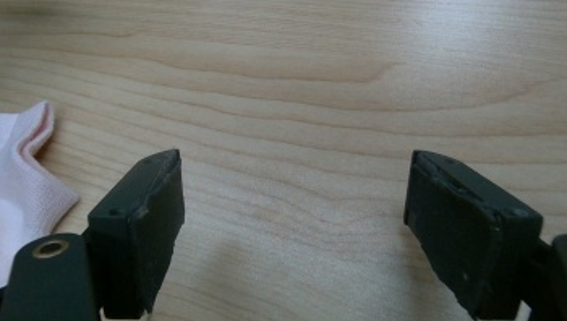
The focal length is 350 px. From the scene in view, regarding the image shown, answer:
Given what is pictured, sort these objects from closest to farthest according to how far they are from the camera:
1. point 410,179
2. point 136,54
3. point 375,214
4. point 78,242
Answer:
point 78,242 → point 410,179 → point 375,214 → point 136,54

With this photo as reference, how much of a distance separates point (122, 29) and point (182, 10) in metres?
0.03

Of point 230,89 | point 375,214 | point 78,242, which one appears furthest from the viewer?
point 230,89

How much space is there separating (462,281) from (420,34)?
113 mm

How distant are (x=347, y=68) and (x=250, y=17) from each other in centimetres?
6.1

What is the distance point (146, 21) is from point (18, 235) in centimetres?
12.2

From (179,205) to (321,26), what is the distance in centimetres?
11.4

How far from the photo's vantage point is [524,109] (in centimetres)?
12.7

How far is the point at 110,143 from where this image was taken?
0.14 meters

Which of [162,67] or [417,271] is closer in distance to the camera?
[417,271]

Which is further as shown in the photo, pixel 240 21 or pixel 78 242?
pixel 240 21

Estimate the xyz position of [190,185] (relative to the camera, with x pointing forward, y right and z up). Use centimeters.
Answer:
(12.8, -3.4, -0.9)

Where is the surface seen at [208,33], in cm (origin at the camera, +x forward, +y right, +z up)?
(17.3, -3.8, 6.4)

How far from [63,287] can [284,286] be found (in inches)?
2.56

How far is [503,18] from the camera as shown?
151 millimetres

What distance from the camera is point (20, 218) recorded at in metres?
0.13

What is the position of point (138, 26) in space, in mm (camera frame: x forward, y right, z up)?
(184, -78, 72)

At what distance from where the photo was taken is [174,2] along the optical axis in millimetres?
191

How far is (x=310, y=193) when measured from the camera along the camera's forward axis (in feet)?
0.40

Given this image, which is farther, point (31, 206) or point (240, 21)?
point (240, 21)

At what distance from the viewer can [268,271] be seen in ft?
0.36

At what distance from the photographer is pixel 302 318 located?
0.10 m

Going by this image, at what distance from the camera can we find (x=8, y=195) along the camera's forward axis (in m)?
0.13
